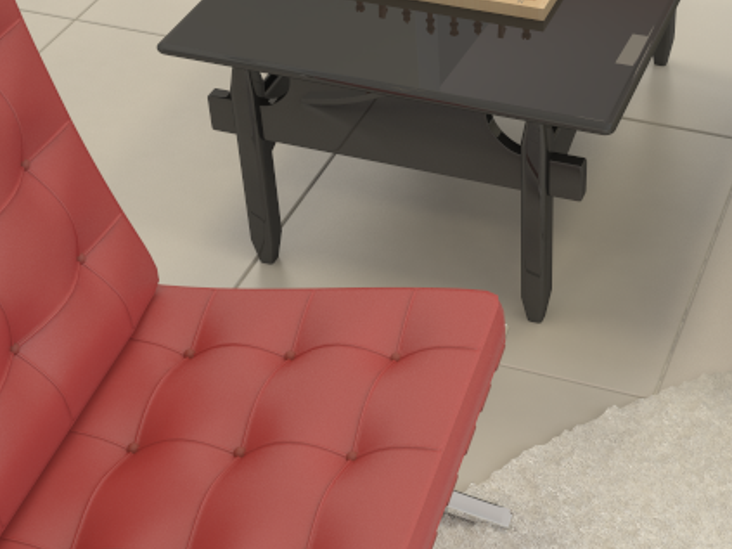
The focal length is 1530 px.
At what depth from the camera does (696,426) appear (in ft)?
7.11

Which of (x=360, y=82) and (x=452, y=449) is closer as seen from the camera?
(x=452, y=449)

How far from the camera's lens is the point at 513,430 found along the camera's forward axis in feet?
7.22

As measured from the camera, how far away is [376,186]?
2675 millimetres

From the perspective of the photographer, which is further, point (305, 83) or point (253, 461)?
point (305, 83)

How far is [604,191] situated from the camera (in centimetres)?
262

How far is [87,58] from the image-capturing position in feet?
10.1

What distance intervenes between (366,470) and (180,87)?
148 centimetres

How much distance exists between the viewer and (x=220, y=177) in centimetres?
272

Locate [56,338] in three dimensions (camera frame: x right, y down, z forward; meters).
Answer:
(-0.35, 0.07, 1.77)

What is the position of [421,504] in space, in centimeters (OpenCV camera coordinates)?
(6, 23, 157)

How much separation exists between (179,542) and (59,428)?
22 cm

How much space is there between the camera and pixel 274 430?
1723 millimetres

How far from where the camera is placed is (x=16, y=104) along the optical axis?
1746mm

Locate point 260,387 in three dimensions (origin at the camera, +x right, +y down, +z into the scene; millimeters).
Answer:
(-120, 129, 1788)

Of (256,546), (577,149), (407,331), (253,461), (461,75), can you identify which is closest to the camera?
(256,546)

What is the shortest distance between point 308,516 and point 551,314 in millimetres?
878

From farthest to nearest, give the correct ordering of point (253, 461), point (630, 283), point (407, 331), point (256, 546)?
point (630, 283) > point (407, 331) > point (253, 461) > point (256, 546)

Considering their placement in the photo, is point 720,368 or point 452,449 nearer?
point 452,449

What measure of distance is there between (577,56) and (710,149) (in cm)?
61

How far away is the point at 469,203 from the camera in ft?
8.60

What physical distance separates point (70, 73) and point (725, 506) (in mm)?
1598

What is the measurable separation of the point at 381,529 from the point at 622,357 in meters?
0.84
